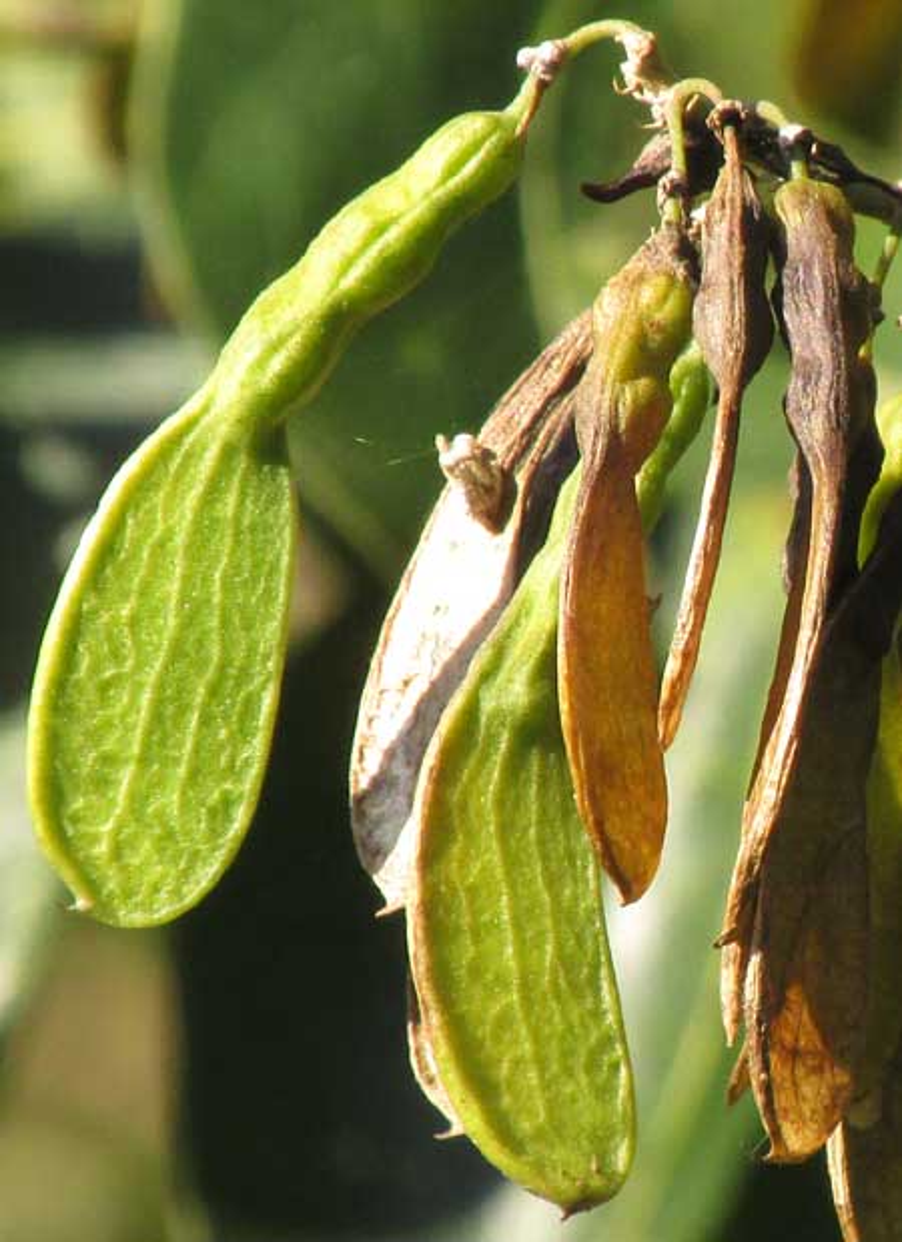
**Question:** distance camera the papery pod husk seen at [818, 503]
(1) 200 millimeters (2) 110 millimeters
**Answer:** (2) 110 millimeters

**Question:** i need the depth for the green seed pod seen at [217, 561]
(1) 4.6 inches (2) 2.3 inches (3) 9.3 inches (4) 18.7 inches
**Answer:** (1) 4.6 inches

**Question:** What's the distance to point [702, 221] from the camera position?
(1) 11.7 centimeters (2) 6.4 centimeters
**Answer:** (1) 11.7 centimeters

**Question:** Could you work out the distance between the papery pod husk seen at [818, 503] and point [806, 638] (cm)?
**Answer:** 0.5 centimeters.

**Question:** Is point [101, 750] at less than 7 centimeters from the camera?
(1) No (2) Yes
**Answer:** (1) No

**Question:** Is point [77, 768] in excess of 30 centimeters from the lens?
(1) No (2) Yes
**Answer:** (1) No

